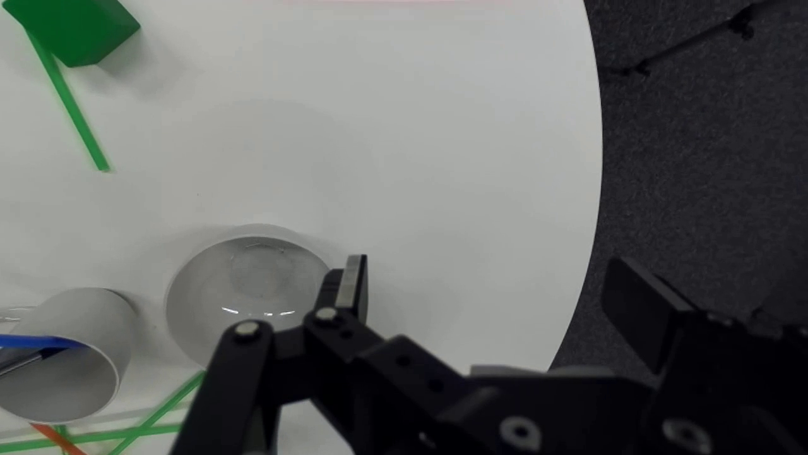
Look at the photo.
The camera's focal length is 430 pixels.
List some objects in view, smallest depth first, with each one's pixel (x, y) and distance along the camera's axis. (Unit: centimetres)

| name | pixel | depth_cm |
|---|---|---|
| green block | [78, 33] | 29.9 |
| blue straw | [36, 341] | 31.1 |
| green straw | [49, 63] | 34.0 |
| white cup | [69, 385] | 38.8 |
| white bowl | [268, 273] | 44.9 |
| green straw | [193, 383] | 48.1 |

